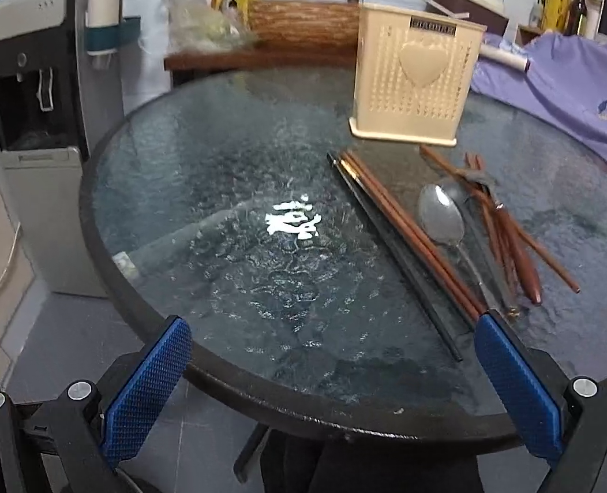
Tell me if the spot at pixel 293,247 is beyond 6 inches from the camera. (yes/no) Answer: yes
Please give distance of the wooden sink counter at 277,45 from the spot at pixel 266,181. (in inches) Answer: 28.9 inches
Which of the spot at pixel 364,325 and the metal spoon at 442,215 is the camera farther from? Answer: the metal spoon at 442,215
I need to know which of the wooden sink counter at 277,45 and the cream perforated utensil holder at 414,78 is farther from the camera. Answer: the wooden sink counter
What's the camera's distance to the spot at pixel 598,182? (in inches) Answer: 14.6 inches
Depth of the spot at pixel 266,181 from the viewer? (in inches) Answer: 12.2 inches
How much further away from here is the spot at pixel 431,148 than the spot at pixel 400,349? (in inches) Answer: 8.2 inches
